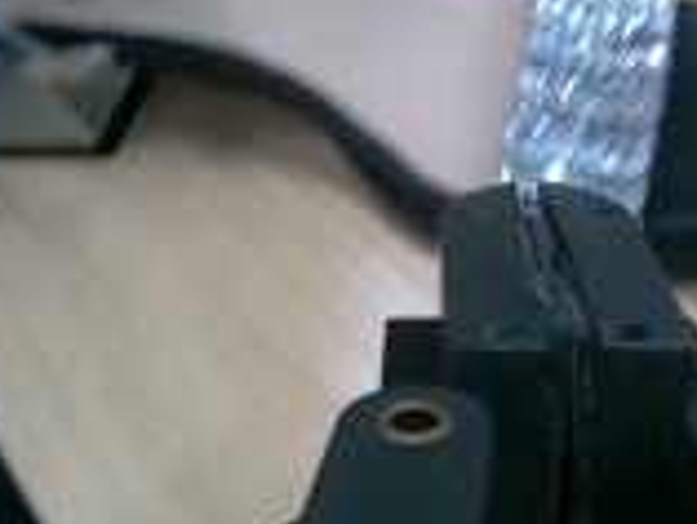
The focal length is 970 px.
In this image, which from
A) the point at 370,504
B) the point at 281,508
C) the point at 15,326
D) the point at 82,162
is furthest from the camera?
the point at 82,162

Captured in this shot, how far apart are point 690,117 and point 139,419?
0.446 ft

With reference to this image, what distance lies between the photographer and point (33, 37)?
0.234m

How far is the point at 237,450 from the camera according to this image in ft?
0.663

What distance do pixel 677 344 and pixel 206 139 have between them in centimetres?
20.3

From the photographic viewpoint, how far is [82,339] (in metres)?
0.231

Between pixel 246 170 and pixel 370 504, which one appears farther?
pixel 246 170

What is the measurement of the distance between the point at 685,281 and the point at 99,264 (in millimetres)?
140

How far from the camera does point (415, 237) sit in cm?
22.5

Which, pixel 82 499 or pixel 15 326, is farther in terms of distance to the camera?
pixel 15 326

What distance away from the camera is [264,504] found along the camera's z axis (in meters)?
0.193

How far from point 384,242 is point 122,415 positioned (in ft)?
0.226

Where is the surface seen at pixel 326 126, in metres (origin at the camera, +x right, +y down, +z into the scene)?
(-0.005, -0.033, 0.231)

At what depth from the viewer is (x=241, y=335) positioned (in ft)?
0.722

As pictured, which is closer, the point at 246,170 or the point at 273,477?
the point at 273,477

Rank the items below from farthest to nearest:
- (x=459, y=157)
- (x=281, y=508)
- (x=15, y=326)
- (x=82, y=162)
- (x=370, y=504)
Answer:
(x=82, y=162)
(x=15, y=326)
(x=459, y=157)
(x=281, y=508)
(x=370, y=504)

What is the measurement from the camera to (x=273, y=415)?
20.5cm

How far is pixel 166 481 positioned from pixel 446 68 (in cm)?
11.4

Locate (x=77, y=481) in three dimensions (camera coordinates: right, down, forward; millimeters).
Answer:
(-55, 45, 208)

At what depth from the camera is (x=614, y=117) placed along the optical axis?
187 millimetres

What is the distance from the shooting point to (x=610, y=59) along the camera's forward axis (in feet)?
0.623

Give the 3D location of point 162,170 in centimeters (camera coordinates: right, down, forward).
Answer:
(-4.8, -2.4, 26.0)

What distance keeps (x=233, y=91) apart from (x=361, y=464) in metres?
0.219
